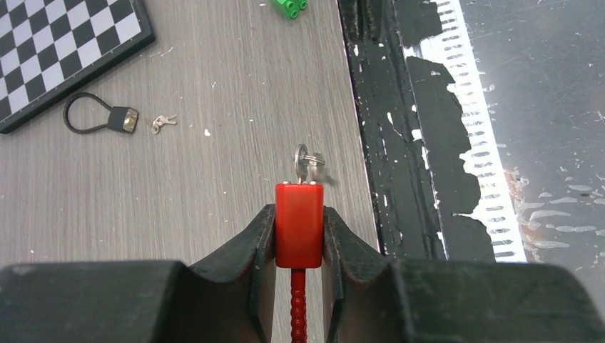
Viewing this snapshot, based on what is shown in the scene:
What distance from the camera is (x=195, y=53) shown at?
1.386 feet

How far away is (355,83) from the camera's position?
0.359 metres

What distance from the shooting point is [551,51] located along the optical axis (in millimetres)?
307

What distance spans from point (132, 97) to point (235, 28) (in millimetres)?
180

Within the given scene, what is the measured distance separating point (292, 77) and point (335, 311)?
0.338 m

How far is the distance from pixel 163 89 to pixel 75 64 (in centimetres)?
15.0

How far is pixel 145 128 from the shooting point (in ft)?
1.397

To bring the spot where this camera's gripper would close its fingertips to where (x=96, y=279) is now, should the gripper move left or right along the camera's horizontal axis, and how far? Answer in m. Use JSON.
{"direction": "left", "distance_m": 0.019}

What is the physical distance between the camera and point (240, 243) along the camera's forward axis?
0.095 m

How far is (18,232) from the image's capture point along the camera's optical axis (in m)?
0.459

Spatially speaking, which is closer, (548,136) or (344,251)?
(344,251)

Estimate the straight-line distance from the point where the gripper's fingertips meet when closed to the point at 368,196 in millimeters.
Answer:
201

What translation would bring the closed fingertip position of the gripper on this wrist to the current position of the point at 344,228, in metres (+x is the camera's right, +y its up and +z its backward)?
(0.018, -0.001, 0.040)

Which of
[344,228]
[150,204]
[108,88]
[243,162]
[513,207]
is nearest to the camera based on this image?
[344,228]

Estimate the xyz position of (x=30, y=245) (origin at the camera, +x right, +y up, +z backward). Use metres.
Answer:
(-0.401, -0.107, -0.449)

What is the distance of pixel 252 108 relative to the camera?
38.7 cm

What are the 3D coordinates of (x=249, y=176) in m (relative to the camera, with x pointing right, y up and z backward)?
(-0.065, -0.004, -0.375)

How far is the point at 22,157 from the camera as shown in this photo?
18.85 inches

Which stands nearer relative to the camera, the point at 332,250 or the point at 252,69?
the point at 332,250

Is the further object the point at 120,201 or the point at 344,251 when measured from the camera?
the point at 120,201

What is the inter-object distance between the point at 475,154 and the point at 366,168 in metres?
0.110

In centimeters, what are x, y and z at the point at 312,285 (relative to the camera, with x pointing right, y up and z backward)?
(1.1, -12.4, -33.7)

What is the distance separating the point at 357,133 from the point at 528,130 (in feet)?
0.553

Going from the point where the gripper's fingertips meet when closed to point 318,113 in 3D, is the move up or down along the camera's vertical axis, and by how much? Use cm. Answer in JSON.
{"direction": "up", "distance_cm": 8.8}

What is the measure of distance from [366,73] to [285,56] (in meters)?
0.105

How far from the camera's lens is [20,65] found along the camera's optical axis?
48.0 cm

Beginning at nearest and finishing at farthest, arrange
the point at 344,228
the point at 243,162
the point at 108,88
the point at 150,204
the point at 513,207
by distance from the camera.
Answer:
the point at 344,228 → the point at 513,207 → the point at 243,162 → the point at 150,204 → the point at 108,88
